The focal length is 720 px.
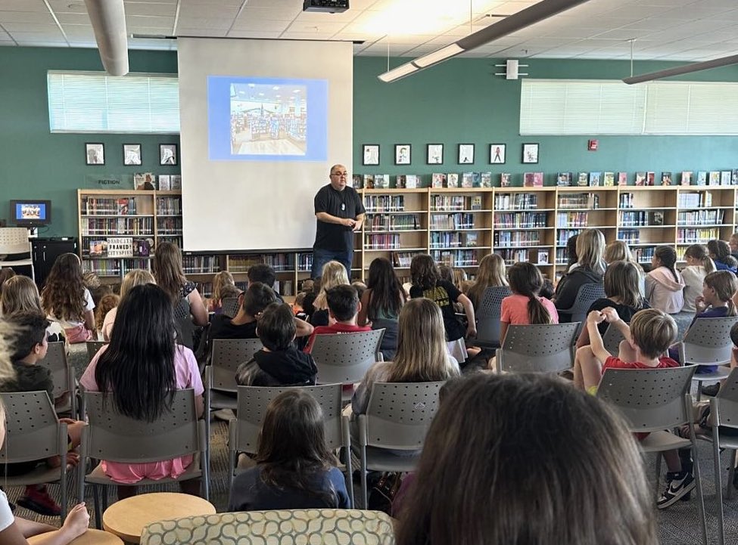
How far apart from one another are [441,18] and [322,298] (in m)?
4.18

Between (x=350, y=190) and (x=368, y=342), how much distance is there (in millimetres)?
5126

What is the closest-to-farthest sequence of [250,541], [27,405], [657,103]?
1. [250,541]
2. [27,405]
3. [657,103]

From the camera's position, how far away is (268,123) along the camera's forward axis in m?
9.55

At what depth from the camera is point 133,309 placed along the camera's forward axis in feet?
10.6

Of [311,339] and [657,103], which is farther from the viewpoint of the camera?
[657,103]

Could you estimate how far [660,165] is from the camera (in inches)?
462

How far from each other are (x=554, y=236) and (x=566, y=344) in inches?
258

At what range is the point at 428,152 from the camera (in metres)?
10.9

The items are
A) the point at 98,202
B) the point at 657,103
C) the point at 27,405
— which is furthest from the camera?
the point at 657,103

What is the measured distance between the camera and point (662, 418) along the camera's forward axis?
3.49m

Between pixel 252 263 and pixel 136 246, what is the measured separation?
62.0 inches

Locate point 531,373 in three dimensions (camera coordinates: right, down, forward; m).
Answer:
(0.21, 0.13, 0.94)

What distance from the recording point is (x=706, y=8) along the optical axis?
7723 mm

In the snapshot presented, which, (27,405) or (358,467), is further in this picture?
(358,467)

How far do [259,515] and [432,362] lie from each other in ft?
6.42

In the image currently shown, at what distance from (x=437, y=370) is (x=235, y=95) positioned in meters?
6.84

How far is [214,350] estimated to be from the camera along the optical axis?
435 centimetres

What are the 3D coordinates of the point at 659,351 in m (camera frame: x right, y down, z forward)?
(1.46, 0.40, 3.61)

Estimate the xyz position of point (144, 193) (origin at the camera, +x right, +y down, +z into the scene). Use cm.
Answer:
(-305, -108, 973)

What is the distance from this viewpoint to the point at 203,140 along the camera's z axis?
9.38 metres

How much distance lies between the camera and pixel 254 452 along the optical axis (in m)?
3.36

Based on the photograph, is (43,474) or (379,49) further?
(379,49)
